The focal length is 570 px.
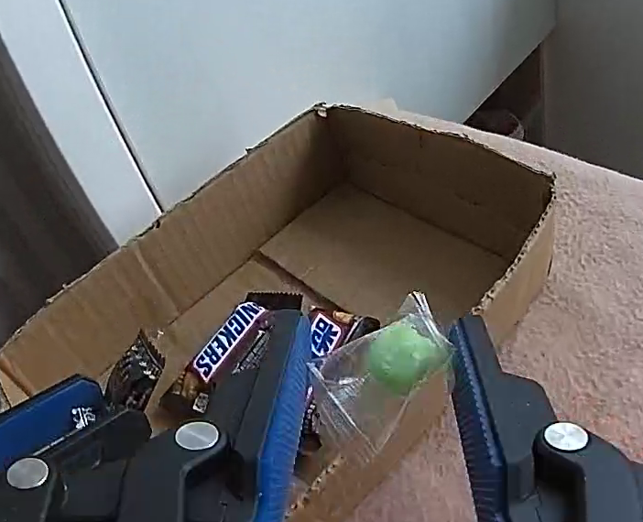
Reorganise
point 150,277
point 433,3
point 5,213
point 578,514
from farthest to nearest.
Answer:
1. point 433,3
2. point 5,213
3. point 150,277
4. point 578,514

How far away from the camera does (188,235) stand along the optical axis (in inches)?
12.23

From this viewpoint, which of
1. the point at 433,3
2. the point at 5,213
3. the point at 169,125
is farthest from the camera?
the point at 433,3

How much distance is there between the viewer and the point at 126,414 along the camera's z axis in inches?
6.74

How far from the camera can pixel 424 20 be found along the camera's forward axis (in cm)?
49.0

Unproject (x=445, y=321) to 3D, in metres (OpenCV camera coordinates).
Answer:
(0.062, 0.031, 0.279)

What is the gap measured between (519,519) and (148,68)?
1.035ft

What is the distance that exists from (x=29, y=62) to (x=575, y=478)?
0.291m

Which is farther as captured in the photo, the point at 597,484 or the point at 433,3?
the point at 433,3

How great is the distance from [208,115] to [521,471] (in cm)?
33.0

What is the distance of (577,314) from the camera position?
26.4cm

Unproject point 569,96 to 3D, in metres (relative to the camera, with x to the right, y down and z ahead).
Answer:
(0.375, -0.244, 0.769)

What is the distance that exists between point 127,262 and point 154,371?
0.399 ft

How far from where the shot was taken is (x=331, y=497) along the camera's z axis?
192 millimetres

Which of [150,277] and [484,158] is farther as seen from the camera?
[150,277]

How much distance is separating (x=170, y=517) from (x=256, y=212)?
0.278 metres

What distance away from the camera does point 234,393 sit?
98 mm

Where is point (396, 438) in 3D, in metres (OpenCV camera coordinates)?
(0.028, 0.071, 0.215)

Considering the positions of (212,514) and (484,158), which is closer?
(212,514)

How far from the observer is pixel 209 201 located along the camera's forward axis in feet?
1.023

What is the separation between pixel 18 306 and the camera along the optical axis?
1.444 feet

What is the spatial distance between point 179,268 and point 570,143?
722mm

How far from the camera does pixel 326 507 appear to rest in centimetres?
19.5
